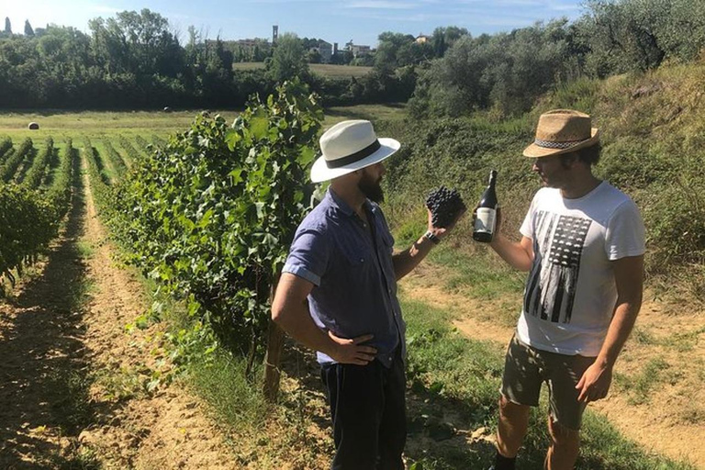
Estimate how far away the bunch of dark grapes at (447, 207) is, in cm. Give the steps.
Edge pixels: (444, 185), (444, 228)
Real span ≈ 23.9 cm
Span in pixels = 228 − 185 = 43 px
Focal length ≈ 510 px
Distance from the camera = focal length × real span / span in pixels = 510 × 23.9 / 43 = 283.5 cm
